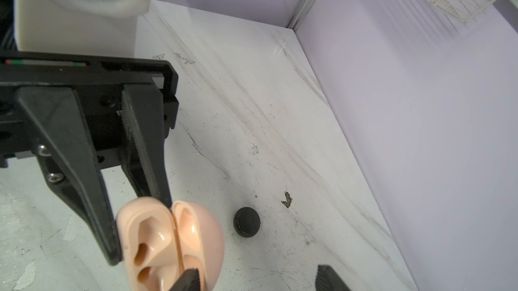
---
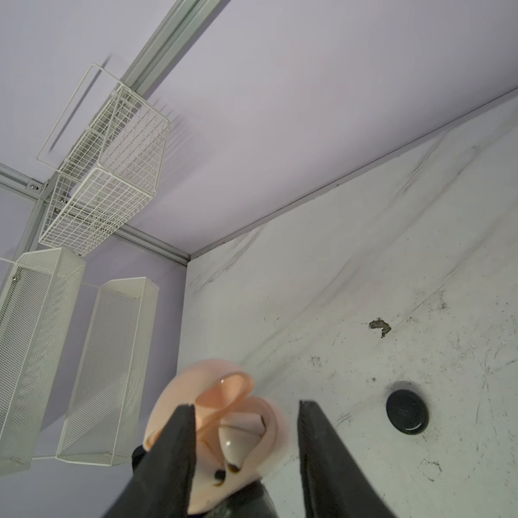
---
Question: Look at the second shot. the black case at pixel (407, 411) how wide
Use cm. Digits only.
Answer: 4.9

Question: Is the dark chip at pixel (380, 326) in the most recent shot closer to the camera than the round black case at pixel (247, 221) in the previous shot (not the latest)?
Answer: No.

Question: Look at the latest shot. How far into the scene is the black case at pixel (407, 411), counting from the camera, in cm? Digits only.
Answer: 37.0

